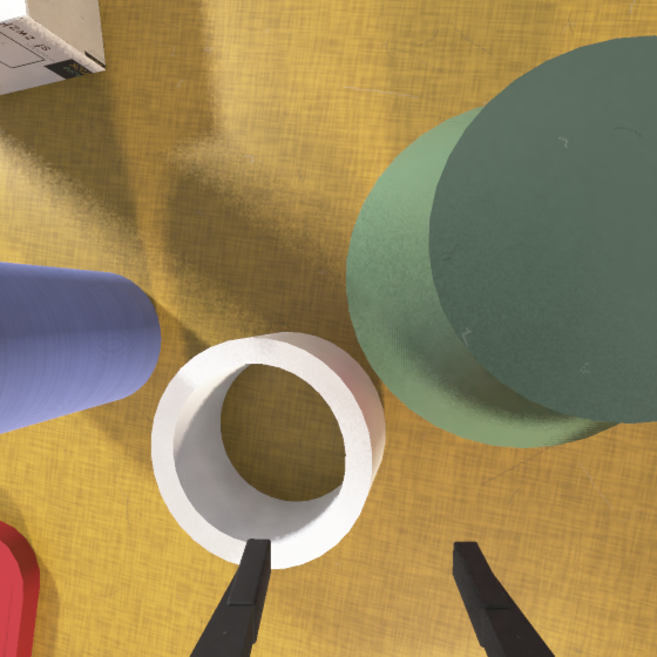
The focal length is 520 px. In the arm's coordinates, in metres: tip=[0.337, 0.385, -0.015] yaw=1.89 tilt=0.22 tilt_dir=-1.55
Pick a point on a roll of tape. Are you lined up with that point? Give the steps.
Roll of tape: at (218, 486)
Going straight down, the gripper lands at: (385, 483)
Error right in the picture ≈ -0.077 m
Error up in the picture ≈ 0.000 m
Picture right, in the arm's axes = (cos(yaw), sin(yaw)) = (cos(1.89), sin(1.89)) = (-0.314, 0.949)
Picture up, in the arm's axes = (-sin(yaw), cos(yaw)) = (-0.949, -0.314)
Move = error right × picture right + error up × picture up = -0.077 × (-0.314, 0.949) + 0.000 × (-0.949, -0.314) = (0.024, -0.073) m
New position = tip + move = (0.337, 0.385) + (0.024, -0.073) = (0.361, 0.312) m
Distance to move = √(0.024² + (-0.073)²) = 0.077 m
Lined up (within 0.02 m)? 0.077 ≥ 0.02, so no
